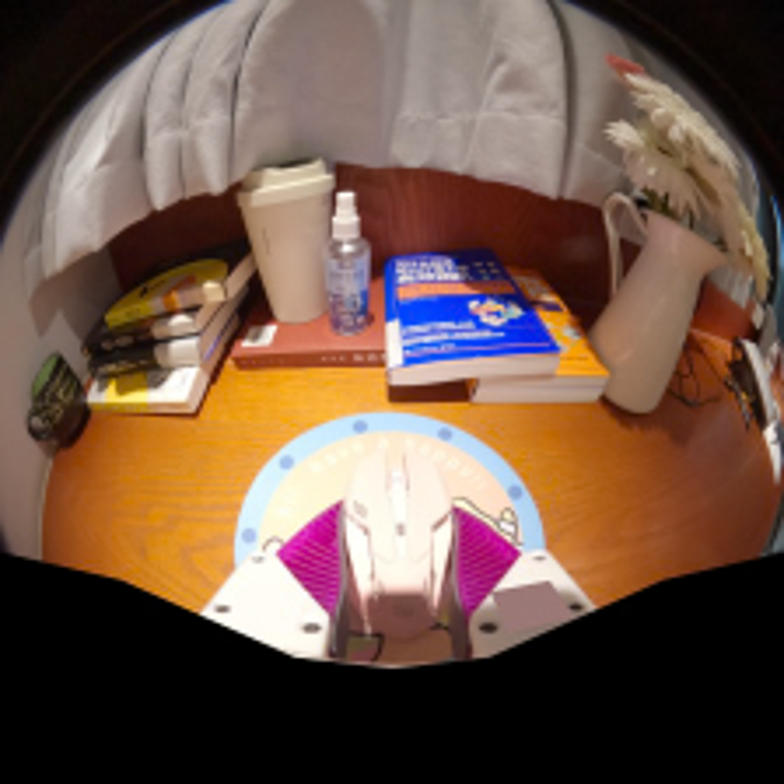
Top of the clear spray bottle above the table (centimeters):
15.0
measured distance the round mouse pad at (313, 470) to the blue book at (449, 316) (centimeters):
17.7
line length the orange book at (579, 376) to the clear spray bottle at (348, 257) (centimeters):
23.4
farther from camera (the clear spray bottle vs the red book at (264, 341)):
red book
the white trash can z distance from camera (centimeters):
20.8
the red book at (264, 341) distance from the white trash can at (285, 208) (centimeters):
13.6
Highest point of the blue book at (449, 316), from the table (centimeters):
6.1
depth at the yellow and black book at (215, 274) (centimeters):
25.3
